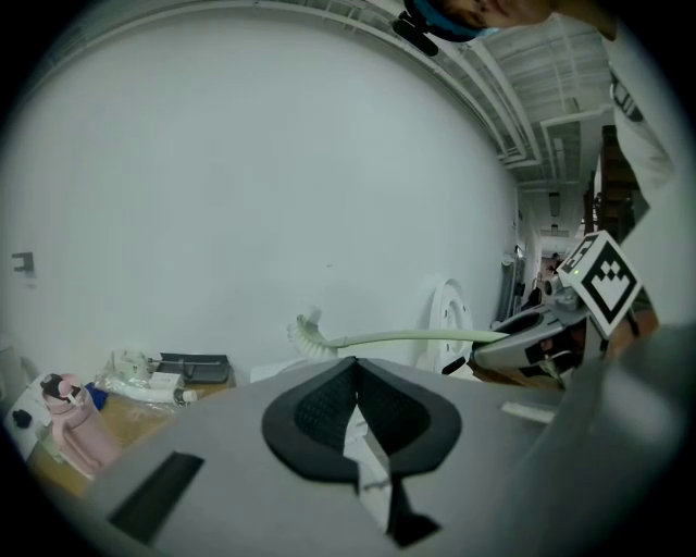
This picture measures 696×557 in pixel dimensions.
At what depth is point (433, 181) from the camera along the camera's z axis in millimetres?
850

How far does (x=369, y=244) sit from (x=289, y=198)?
0.376m

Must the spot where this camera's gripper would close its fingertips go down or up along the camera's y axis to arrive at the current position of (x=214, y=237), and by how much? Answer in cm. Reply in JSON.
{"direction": "up", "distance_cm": 18.9}

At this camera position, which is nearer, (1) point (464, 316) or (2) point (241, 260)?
(2) point (241, 260)

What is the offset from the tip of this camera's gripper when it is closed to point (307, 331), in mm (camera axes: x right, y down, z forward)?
(-79, 36, 149)

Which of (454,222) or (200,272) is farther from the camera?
(454,222)

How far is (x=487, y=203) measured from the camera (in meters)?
1.230

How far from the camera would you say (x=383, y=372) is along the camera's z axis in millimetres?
85

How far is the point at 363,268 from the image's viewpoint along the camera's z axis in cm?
71.9

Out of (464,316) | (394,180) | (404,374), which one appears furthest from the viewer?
(464,316)

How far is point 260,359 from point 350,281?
49.7 centimetres

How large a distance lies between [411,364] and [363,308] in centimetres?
59.3

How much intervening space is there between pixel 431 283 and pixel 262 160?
1.038 m

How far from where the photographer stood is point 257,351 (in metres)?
0.563

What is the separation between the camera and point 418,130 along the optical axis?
2.494 feet

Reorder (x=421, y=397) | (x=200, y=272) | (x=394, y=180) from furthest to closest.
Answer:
(x=394, y=180), (x=200, y=272), (x=421, y=397)

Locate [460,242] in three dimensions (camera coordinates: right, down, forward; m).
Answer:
(0.794, -0.256, 1.041)

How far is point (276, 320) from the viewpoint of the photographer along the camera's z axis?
23.04 inches

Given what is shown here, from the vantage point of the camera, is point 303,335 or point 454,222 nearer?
point 303,335

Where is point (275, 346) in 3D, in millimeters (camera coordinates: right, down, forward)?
(-298, 276, 594)

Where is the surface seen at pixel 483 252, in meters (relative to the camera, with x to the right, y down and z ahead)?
(1.209, -0.224, 1.247)

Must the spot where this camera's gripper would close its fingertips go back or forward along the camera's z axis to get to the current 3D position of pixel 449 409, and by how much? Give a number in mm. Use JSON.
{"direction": "back", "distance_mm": 62}

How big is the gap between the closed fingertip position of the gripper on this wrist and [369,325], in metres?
0.694

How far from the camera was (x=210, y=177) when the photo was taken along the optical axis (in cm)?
41.6

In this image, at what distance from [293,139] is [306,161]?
0.109 m

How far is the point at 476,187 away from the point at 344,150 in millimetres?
1251

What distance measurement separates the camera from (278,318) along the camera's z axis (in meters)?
0.587
